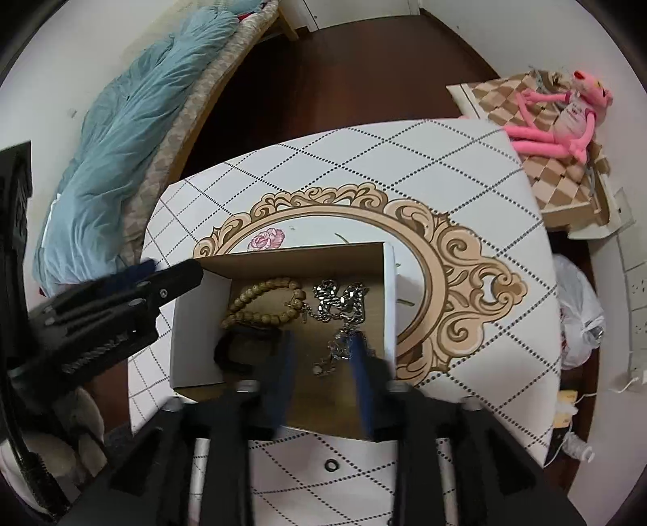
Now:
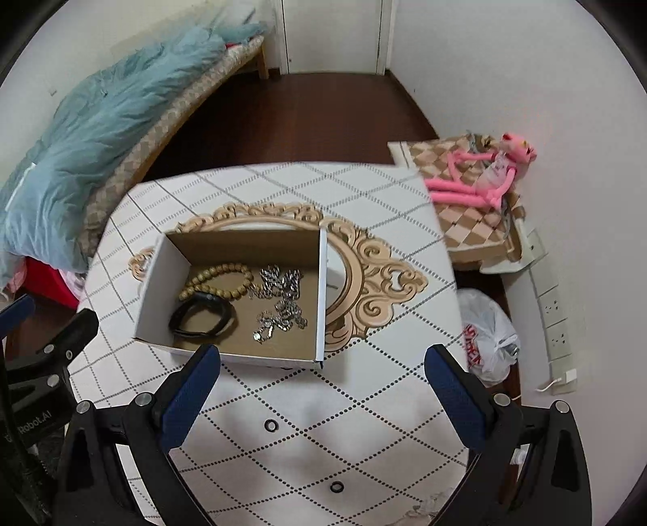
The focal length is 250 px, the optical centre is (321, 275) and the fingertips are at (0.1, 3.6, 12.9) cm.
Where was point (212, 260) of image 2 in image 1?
[255, 275]
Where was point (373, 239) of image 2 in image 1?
[458, 228]
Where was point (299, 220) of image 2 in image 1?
[357, 207]
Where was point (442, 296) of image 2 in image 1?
[543, 307]
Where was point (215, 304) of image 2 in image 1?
[260, 338]
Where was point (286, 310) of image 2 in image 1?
[349, 339]
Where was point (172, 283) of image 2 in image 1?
[213, 308]
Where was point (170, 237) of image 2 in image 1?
[201, 262]
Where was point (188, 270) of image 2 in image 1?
[228, 289]
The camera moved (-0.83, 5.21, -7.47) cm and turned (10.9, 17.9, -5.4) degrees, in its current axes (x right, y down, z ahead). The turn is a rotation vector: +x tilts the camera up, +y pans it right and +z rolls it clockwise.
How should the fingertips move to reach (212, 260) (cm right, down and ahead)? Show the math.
In image 1: (255, 275)
Lens distortion: too large to triangulate
Depth ~ 27.8 cm
Right of the camera ~ -13.0 cm
Down from the camera ~ -1.7 cm
From the fingertips = (right, down, depth) - fingertips = (-13.0, -1.7, 27.8) - (0.1, 3.6, 12.9) = (-13.1, -5.3, 14.9) cm
If I closed now, would that point be between the fingertips? no
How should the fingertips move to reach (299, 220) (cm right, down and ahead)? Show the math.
In image 1: (357, 207)
Lens distortion: small
Without the rotation = (357, 207) rotated by (-10.9, -17.9, 5.4) degrees = (282, 256)
Parallax in y = 256 - 220 = 36 px
Pixels from centre = 256 - 275 = -19 px
Depth = (focal length * move down - pixels from centre * move ahead) / parallax = (250 * 5.21 - (-19) * (-7.47)) / 36 = (1302.5 - 141.93) / 36 = 1160.57 / 36 = 32.2 cm
Right of the camera = (x - centre x) * depth / focal length = (299 - 321) * 32.2 / 250 = -2.8 cm
Down from the camera = (y - centre y) * depth / focal length = (220 - 275) * 32.2 / 250 = -7.1 cm
From the fingertips = (right, down, depth) - fingertips = (-2.8, -7.1, 32.2) - (0.1, 3.6, 12.9) = (-2.9, -10.7, 19.3) cm
If I closed now, would that point be between the fingertips? no
